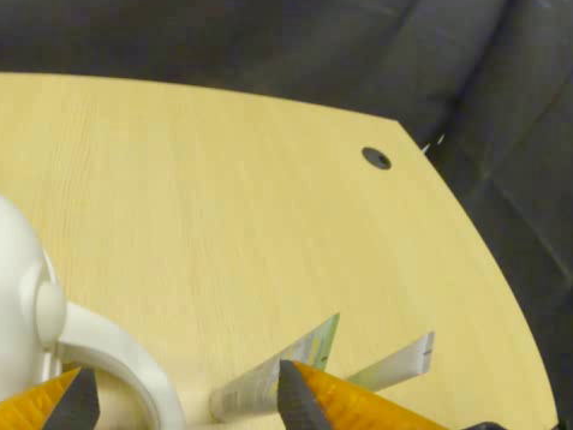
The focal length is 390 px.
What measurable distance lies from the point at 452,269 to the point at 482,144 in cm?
56.9

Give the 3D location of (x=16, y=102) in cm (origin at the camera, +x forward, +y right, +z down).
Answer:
(45.2, -39.9, -19.7)

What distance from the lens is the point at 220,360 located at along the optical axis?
32.7 centimetres

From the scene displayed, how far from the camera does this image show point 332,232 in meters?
0.51

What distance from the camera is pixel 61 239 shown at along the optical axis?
0.34 meters

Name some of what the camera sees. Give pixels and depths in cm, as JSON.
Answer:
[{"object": "table", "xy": [200, 202], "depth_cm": 46.0}]

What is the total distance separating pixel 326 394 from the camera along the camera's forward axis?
12.6 cm

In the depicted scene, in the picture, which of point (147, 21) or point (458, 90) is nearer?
point (147, 21)

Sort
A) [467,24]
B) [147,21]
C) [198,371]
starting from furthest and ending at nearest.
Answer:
[467,24], [147,21], [198,371]

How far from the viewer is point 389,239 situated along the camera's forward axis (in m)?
0.55

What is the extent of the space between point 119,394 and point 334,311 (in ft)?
0.81

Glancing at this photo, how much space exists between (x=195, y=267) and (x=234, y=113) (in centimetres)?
36.0

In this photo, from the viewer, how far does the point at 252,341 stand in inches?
13.96

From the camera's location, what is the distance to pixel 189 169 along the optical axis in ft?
1.62

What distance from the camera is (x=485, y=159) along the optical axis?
3.089 ft

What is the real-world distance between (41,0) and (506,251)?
1263 mm

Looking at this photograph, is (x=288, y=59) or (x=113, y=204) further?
(x=288, y=59)

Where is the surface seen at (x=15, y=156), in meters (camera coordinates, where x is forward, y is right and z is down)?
(0.387, -0.334, -0.083)
